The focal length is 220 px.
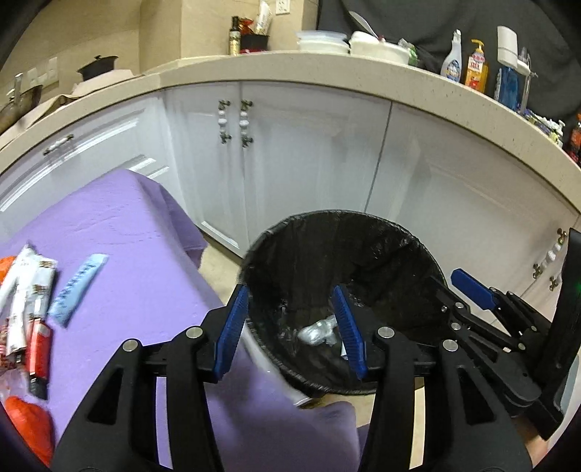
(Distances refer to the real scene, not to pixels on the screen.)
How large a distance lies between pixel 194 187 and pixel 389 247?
73.3 centimetres

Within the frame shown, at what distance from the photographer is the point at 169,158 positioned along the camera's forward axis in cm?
75.5

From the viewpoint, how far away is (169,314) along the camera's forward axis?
0.134m

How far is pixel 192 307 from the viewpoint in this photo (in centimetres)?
14.3

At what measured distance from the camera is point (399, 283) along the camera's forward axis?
338 millimetres

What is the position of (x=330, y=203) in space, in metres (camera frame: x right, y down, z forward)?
(0.083, -0.070, 0.484)

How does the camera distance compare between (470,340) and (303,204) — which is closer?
(470,340)

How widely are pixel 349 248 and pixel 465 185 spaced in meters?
0.235

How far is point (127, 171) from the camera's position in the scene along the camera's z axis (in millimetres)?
305

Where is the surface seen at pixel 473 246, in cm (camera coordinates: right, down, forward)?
(33.8, 2.1, 31.7)

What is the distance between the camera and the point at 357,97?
1.045 ft

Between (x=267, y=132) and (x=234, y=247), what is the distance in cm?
50.3

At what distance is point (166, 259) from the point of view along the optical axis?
17.2 cm

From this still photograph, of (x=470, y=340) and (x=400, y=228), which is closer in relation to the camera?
(x=470, y=340)

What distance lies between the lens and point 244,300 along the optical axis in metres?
0.111

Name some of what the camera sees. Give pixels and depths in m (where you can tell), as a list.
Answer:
- purple cloth [145,261]: 0.166 m
- black-lined trash bin [276,254]: 0.325 m
- light blue sachet [78,289]

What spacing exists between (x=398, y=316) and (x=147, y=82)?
36.76 inches
